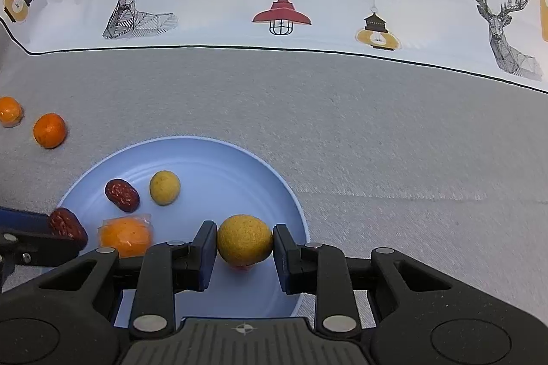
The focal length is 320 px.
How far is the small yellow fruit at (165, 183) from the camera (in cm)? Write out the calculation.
Actual span: about 2.8 cm
Opposite edges: (165, 170), (165, 205)
Span in pixels = 205 - 170 = 35 px
Depth = focal length * actual span / span in pixels = 320 * 2.8 / 35 = 25.6 cm
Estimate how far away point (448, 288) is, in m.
0.064
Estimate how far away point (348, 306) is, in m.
0.064
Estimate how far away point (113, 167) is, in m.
0.265
